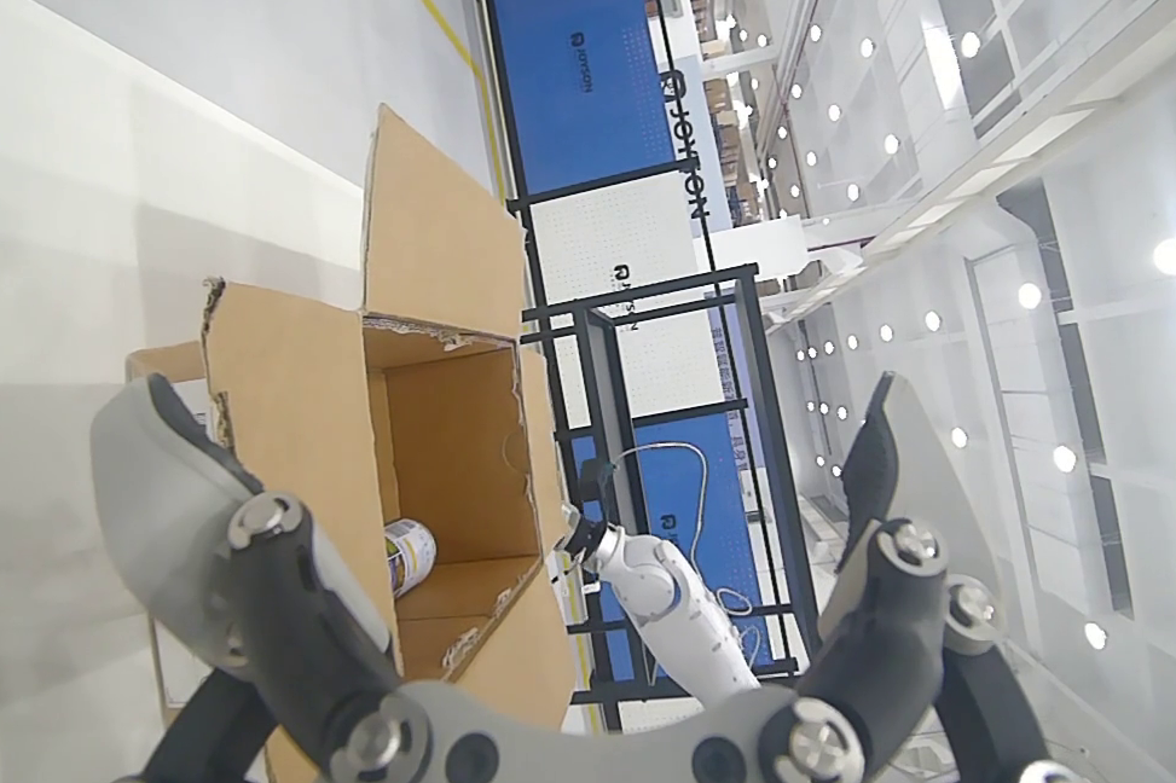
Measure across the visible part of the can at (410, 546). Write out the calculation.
True size ≈ 5.9 cm
Opposite edges: (406, 518), (416, 585)
Size in the image = √((416 - 406)² + (585 - 518)²) = 68 px
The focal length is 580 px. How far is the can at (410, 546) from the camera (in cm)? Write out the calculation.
Depth = focal length · true size / size in the image = 580 · 5.9 / 68 = 50.3 cm
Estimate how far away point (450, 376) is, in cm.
62.2
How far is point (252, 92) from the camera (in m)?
1.445
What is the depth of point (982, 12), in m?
4.081
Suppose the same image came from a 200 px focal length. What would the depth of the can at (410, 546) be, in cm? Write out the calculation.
Depth = focal length · true size / size in the image = 200 · 5.9 / 68 = 17.4 cm
